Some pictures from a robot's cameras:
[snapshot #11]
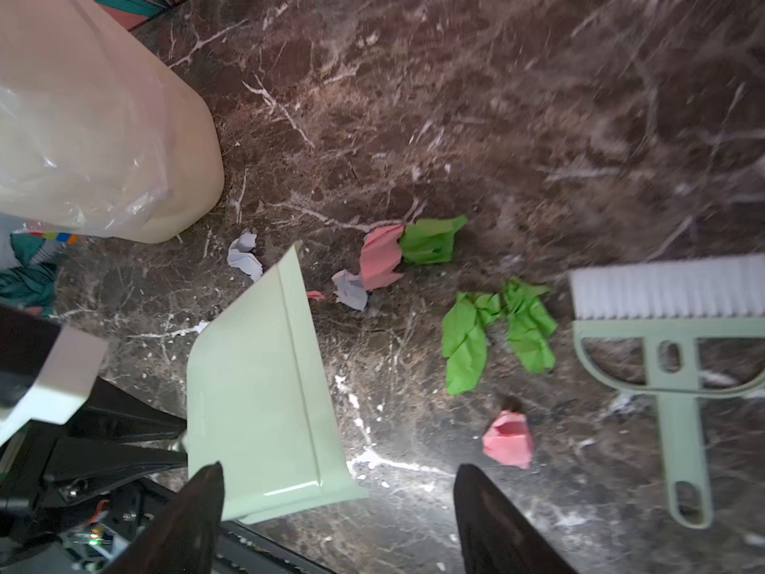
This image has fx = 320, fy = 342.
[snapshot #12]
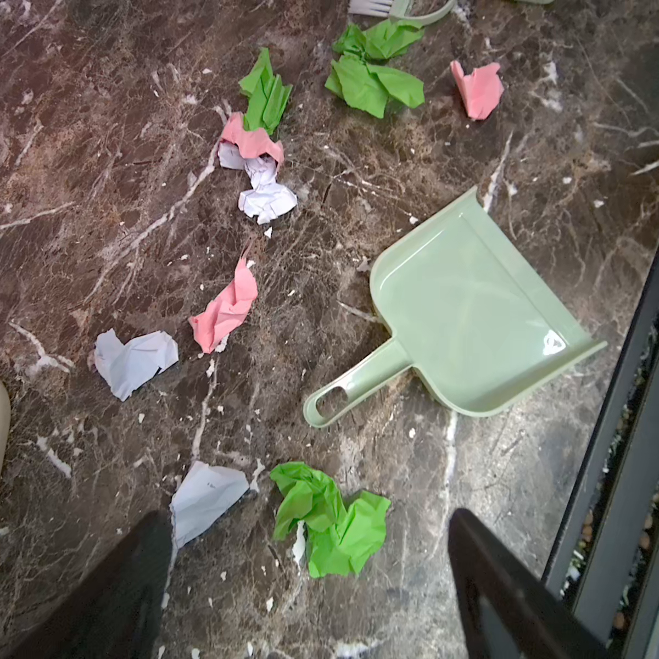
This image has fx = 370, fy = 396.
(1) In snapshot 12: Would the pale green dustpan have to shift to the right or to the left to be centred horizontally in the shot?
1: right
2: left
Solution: 2
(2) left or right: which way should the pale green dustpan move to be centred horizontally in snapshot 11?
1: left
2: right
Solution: 2
